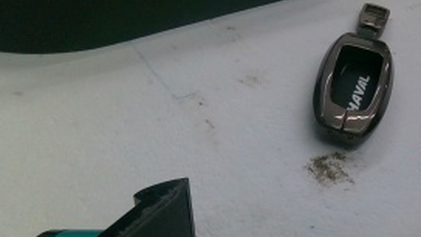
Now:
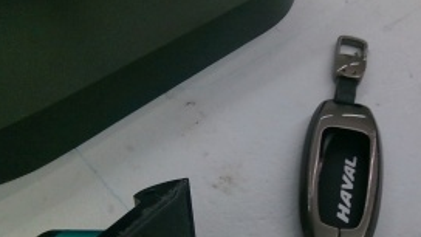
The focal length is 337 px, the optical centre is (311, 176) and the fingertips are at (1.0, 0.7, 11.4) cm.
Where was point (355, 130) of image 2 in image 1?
[370, 51]
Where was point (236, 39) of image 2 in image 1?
out of view
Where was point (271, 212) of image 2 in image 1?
[288, 106]
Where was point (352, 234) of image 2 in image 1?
[358, 115]
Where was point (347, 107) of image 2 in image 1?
[366, 38]
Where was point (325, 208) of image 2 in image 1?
[337, 99]
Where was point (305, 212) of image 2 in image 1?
[317, 95]
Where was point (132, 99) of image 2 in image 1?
[183, 13]
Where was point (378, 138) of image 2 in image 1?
[391, 65]
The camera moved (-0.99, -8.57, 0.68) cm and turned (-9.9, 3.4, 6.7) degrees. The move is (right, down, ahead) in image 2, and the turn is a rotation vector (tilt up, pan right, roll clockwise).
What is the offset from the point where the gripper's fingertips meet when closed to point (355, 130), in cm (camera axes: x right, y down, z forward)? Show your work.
In image 1: (370, 51)
Lens distortion: small
Corrected for the turn = (370, 51) rotated by (9.9, -3.4, -6.7) degrees = (334, -25)
Disparity in y = -25 - 130 = -155 px
Pixels from centre = -25 - 176 = -201 px
Depth = (focal length * move down - pixels from centre * move ahead) / disparity = (337 * (-8.57) - (-201) * 0.68) / (-155) = (-2888.09 - (-136.68)) / (-155) = -2751.41 / (-155) = 17.8 cm
Right of the camera = (x - centre x) * depth / focal length = (355 - 311) * 17.8 / 337 = 2.3 cm
Down from the camera = (y - centre y) * depth / focal length = (130 - 176) * 17.8 / 337 = -2.4 cm
Offset = (right, down, depth) - fingertips = (2.3, -2.4, 17.8) - (1.0, 0.7, 11.4) = (1.3, -3.1, 6.4) cm
Would closing now pinch that exact spot? no
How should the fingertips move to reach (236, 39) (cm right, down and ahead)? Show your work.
In image 1: out of view, so can't triangulate
Depth by eye: about 21.1 cm
Right of the camera = (x - centre x) * depth / focal length = (236 - 311) * 21.1 / 337 = -4.7 cm
Down from the camera = (y - centre y) * depth / focal length = (39 - 176) * 21.1 / 337 = -8.6 cm
Offset = (right, down, depth) - fingertips = (-4.7, -8.6, 21.1) - (1.0, 0.7, 11.4) = (-5.7, -9.3, 9.7) cm
Would closing now pinch that exact spot? no
